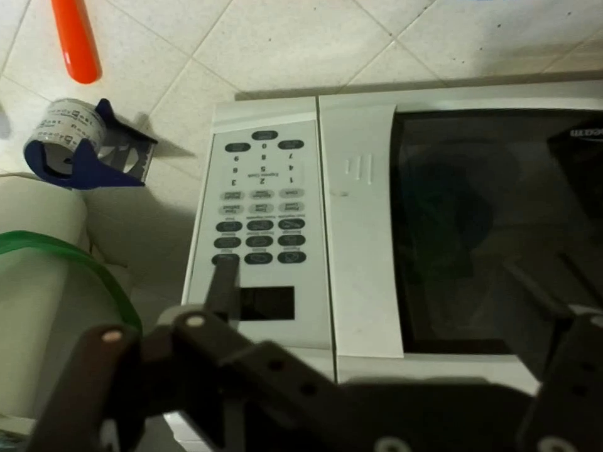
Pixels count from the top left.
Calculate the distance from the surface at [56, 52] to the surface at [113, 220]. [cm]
20 centimeters

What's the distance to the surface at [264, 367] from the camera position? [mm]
90 millimeters

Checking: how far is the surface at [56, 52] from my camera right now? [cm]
34 centimeters

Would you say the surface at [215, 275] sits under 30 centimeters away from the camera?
Yep

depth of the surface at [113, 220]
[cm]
49 centimeters

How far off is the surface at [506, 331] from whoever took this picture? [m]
0.15 meters

